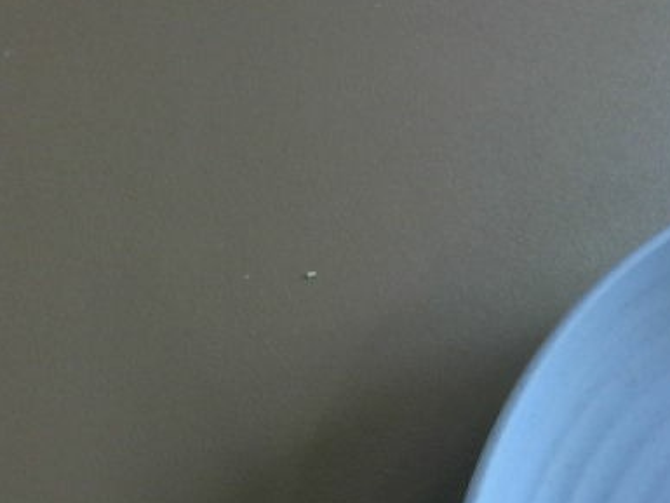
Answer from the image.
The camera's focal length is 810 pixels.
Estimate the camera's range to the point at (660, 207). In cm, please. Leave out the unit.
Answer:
19.8
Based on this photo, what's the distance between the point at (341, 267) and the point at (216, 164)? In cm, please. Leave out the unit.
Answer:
3.5
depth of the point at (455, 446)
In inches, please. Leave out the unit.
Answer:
6.7
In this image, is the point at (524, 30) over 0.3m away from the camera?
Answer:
No.
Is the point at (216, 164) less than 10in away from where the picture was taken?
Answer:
Yes.
